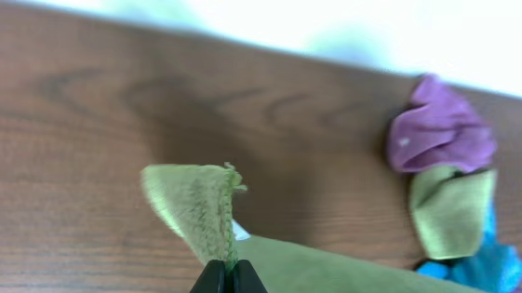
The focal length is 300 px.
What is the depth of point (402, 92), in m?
0.576
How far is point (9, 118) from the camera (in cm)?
33.1
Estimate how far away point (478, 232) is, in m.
0.506
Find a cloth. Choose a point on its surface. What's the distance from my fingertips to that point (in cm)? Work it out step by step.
Where the fingertips would meet: at (223, 275), depth ≈ 9.5 cm
Cloth: at (440, 133), depth ≈ 54.9 cm
Ahead = object depth - fingertip depth = 54.9 - 9.5 = 45.4 cm
Right of the fingertips ≈ 39.3 cm
Down from the fingertips ≈ -9.8 cm
Straight-line distance = √(ahead² + right² + down²) = √(45.4² + 39.3² + (-9.8)²) = 60.8 cm
